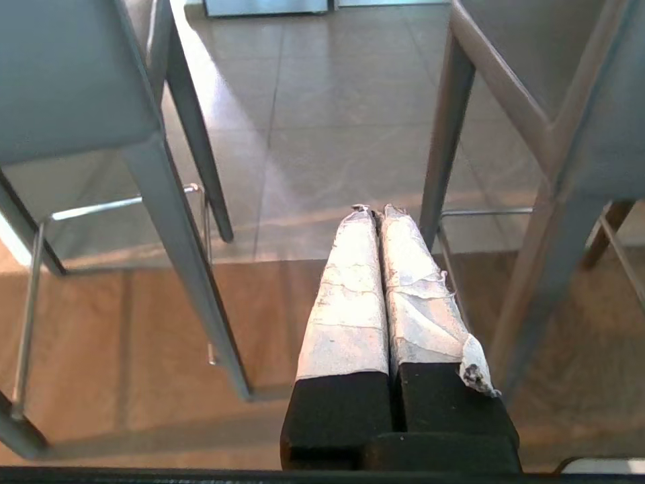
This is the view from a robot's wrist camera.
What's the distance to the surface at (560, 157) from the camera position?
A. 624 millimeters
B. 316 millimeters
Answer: B. 316 millimeters
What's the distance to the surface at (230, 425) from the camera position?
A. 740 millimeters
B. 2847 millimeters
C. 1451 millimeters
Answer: A. 740 millimeters
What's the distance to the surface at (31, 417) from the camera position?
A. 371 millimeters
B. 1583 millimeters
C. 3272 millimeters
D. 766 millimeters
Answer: D. 766 millimeters
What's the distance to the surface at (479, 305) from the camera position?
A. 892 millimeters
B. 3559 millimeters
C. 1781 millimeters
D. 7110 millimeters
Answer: A. 892 millimeters
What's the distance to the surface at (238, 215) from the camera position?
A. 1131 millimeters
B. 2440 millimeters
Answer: A. 1131 millimeters
